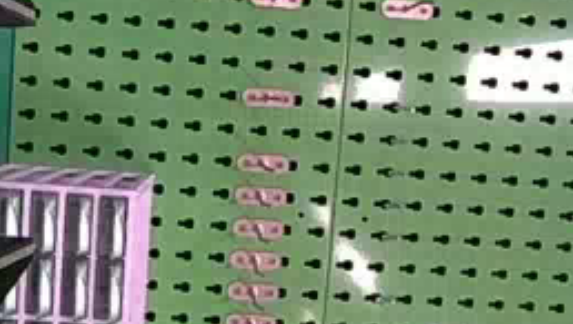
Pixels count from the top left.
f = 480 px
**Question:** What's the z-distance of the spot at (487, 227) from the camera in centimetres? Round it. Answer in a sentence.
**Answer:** The estimated depth of the spot at (487, 227) from the camera is 80 centimetres.

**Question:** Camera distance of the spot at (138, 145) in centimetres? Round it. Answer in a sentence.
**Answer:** Relative to the camera, the spot at (138, 145) sits at a depth of 71 centimetres.

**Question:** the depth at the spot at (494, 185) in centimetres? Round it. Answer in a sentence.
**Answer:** In camera coordinates, the spot at (494, 185) has a depth of 79 centimetres.

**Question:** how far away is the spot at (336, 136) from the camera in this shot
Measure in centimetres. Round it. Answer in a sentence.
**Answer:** The z-distance from the camera to the spot at (336, 136) is 74 centimetres.

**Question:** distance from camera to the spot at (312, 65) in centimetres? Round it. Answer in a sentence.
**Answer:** The camera is separated from the spot at (312, 65) by 73 centimetres.

